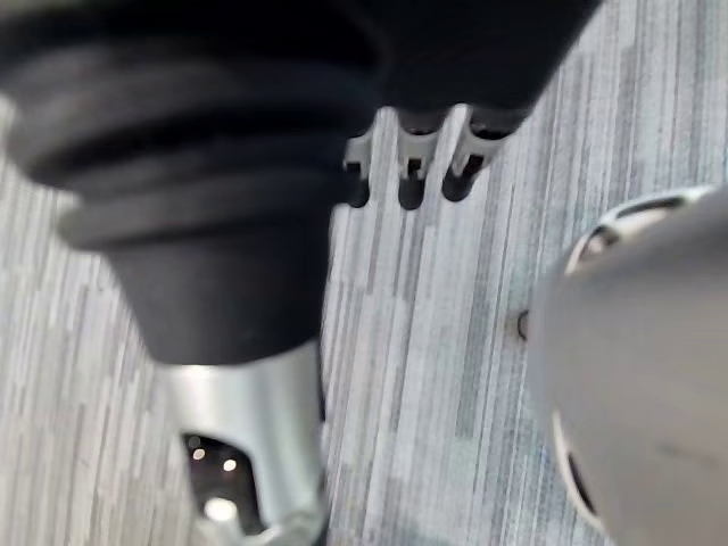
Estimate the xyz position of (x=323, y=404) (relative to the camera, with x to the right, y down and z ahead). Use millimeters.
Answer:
(-7, 26, 75)

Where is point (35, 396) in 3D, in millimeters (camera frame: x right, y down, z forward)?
(-952, 327, 1010)

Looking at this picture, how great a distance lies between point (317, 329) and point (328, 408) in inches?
23.80

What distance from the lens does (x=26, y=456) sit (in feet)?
3.314

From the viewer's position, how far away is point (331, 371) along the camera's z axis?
0.633 meters

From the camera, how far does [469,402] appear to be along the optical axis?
531mm

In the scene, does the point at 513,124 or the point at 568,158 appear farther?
the point at 568,158

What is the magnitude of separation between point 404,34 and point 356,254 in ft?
1.933

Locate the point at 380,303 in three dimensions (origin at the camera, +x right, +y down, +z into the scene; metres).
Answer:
(0.046, 0.029, 0.606)

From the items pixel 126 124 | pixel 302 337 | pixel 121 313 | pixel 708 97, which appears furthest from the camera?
pixel 121 313

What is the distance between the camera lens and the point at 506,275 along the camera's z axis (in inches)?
20.75

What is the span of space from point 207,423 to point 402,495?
579mm

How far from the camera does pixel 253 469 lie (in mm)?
87

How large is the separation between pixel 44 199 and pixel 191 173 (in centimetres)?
142.8

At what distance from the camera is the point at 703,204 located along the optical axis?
145 mm

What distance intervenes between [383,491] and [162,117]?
25.42 inches

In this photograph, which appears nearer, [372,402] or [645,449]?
[645,449]

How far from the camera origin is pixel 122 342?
0.877 metres

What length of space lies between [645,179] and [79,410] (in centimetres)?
133.1

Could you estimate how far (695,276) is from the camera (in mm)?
115

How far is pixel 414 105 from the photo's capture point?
64 millimetres

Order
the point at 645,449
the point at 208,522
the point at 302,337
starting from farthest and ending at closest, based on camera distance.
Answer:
the point at 645,449 → the point at 208,522 → the point at 302,337

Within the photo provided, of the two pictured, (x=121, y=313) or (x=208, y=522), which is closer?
(x=208, y=522)
